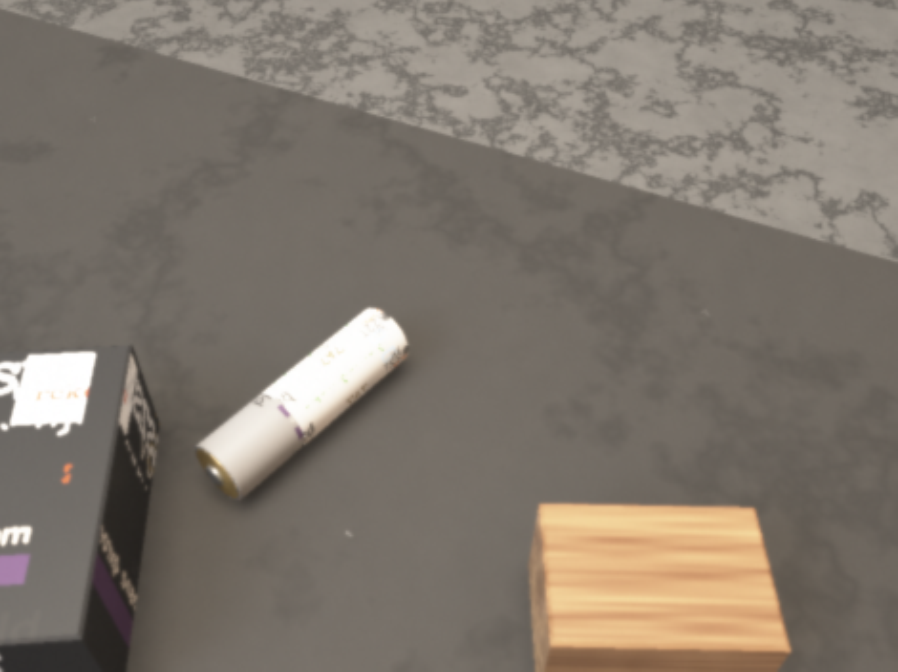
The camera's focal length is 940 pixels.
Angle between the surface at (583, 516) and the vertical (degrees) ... 88
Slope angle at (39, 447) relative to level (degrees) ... 0
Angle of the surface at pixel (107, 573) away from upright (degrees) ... 0
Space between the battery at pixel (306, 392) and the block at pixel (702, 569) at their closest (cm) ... 6.5
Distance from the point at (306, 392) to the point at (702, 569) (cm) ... 10.9
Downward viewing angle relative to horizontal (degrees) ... 49
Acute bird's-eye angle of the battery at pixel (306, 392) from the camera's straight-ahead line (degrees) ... 39
